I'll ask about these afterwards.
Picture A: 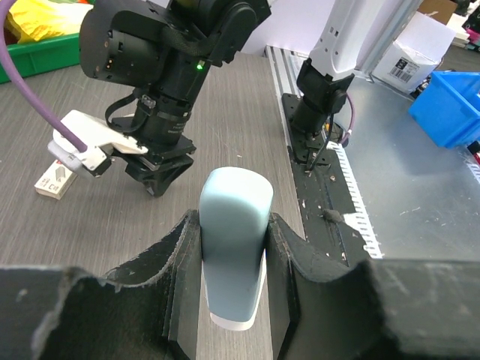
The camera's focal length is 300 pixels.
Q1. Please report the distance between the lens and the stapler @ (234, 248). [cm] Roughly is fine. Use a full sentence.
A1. In camera coordinates, the stapler @ (234, 248) has a depth of 13 centimetres.

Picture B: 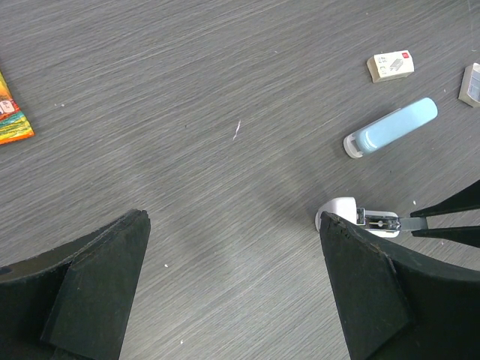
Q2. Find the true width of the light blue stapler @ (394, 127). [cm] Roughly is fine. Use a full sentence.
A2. The span of the light blue stapler @ (394, 127) from edge to edge is 3 centimetres.

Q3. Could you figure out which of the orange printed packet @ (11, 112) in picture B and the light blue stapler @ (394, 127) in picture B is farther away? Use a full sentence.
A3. For the orange printed packet @ (11, 112) in picture B versus the light blue stapler @ (394, 127) in picture B, the deeper object is the light blue stapler.

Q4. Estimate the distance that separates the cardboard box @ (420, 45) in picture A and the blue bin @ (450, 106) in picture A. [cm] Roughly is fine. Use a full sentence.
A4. A straight line from the cardboard box @ (420, 45) in picture A to the blue bin @ (450, 106) in picture A would be 19 centimetres long.

